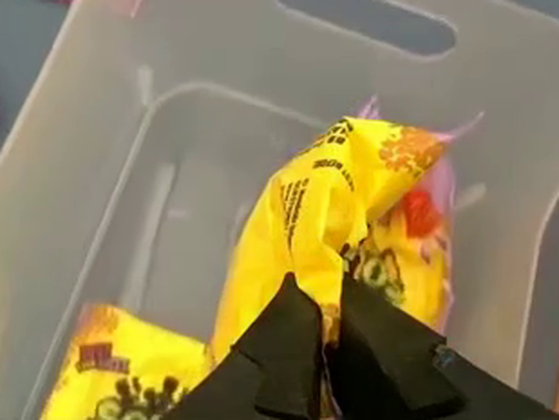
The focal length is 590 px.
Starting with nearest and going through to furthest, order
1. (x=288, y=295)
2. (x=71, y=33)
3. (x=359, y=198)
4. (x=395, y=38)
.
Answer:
(x=288, y=295) → (x=359, y=198) → (x=71, y=33) → (x=395, y=38)

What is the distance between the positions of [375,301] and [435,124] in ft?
0.422

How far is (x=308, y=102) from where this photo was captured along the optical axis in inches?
8.54

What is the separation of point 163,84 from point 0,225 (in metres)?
0.103

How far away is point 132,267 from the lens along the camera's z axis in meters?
0.201

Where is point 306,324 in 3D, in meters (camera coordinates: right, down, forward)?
(0.004, 0.016, 0.082)

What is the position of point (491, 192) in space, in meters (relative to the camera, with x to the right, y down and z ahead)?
(0.072, -0.006, 0.202)

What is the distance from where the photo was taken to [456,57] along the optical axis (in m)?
0.176

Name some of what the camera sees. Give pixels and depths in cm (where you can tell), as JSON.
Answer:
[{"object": "yellow packet", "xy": [344, 218], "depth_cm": 10.7}, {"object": "clear bin", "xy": [400, 8]}]

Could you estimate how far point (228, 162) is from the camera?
21.8 cm

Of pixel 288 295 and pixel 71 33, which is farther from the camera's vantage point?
pixel 71 33

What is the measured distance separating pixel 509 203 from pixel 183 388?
11.7 centimetres

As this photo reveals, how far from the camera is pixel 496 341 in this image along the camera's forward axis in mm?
167

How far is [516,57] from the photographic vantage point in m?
0.168

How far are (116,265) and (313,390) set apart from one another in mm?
145

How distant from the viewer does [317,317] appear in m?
0.085

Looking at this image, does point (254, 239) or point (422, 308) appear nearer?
point (254, 239)

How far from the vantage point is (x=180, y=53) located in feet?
0.673
